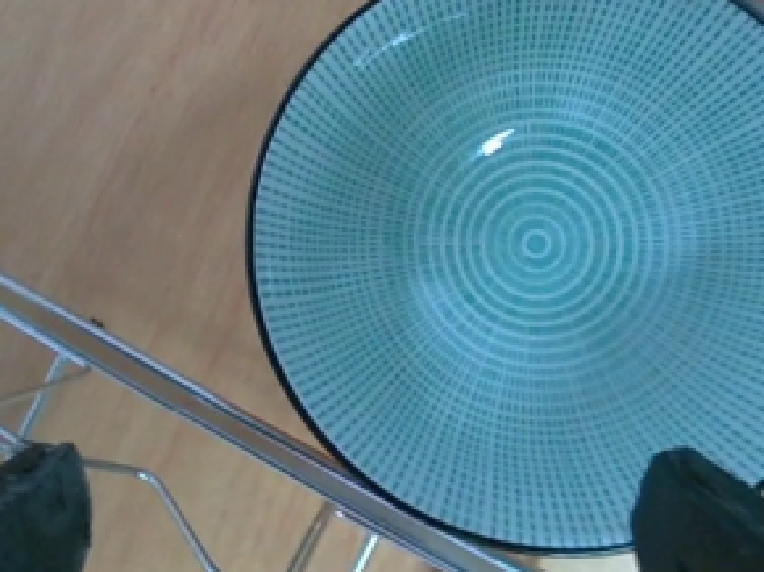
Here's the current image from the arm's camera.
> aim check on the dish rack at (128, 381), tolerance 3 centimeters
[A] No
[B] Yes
A
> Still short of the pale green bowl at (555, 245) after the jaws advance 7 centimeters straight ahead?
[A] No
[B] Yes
B
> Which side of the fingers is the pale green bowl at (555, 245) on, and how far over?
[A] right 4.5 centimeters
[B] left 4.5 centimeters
A
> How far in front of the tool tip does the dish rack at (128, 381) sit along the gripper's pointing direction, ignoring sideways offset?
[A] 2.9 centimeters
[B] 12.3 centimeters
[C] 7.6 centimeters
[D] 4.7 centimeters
D
